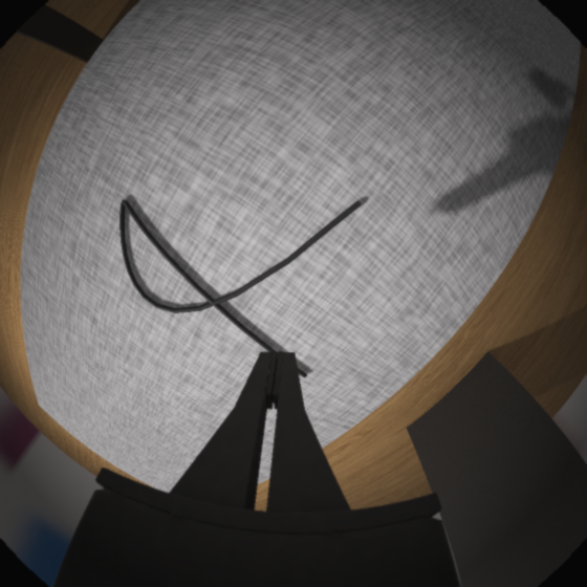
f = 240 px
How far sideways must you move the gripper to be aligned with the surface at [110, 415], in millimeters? 286 left
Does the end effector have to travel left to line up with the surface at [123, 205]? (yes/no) Yes.
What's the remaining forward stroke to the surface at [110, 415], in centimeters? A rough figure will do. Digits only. 7
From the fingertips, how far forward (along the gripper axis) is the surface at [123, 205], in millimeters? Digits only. 73
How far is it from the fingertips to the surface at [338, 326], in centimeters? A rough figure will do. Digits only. 10
